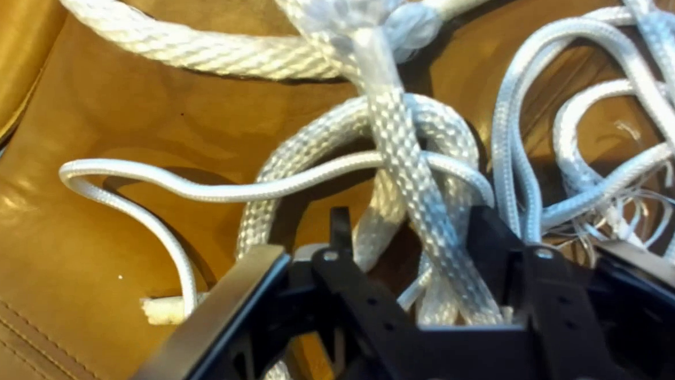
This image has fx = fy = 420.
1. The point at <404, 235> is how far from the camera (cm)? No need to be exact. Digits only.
19
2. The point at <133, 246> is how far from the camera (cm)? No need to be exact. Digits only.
22
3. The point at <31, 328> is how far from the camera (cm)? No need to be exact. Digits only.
21
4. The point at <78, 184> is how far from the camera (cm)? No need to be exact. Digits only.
22
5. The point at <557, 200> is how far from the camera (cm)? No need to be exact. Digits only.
18
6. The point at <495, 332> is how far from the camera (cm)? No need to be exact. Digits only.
9
